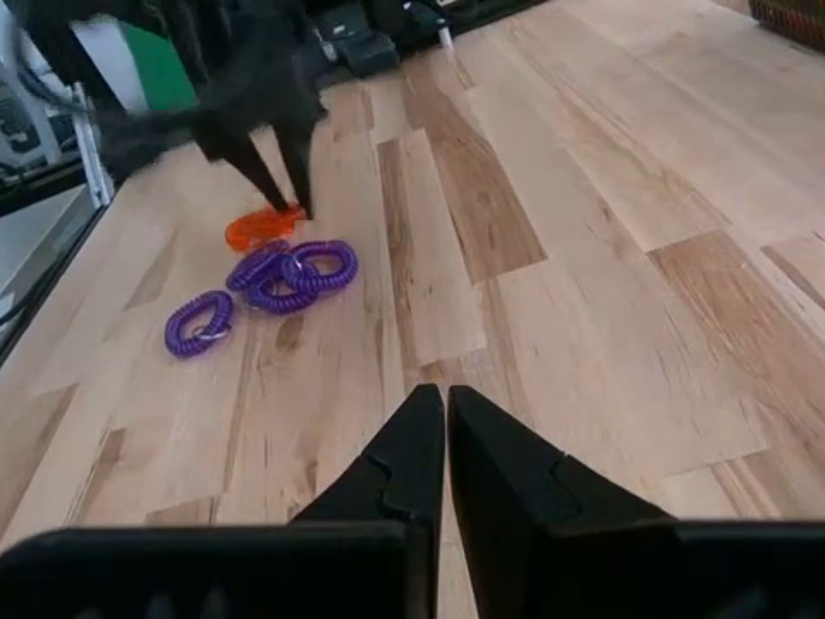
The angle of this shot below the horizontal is 38 deg.
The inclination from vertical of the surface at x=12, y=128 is 17 deg.
